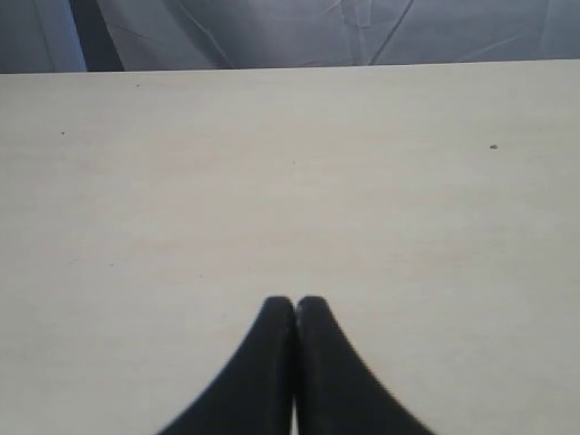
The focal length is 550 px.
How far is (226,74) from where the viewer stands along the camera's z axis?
0.667 meters

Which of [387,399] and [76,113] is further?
[76,113]

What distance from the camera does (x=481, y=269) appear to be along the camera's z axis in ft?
1.230

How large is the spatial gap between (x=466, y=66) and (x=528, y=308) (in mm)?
403

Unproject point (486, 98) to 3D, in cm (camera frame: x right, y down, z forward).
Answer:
(21.1, -12.8, 58.9)

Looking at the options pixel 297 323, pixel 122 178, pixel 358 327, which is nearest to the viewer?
pixel 297 323

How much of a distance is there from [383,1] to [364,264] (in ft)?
1.690

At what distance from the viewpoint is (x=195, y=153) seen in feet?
1.691

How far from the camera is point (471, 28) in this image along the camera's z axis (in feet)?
2.596

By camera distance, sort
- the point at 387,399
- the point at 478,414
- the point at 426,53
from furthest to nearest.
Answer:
1. the point at 426,53
2. the point at 478,414
3. the point at 387,399

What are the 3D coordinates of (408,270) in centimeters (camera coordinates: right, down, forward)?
(8.1, 3.6, 37.7)

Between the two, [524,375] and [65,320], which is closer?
[524,375]

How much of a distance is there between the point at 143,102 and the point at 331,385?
1.887 ft

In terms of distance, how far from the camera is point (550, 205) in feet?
1.409

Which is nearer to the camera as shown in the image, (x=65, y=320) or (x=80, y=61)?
(x=65, y=320)

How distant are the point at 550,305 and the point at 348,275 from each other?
0.125 m

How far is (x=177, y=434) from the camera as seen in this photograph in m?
0.070

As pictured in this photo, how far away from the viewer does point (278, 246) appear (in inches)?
15.84

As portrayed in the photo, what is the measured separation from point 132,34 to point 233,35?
0.484ft

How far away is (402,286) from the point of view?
36.4cm

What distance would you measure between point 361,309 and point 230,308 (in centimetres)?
8.3

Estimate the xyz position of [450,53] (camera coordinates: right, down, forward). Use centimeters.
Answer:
(24.0, -24.6, 81.8)

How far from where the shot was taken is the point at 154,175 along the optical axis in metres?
0.487
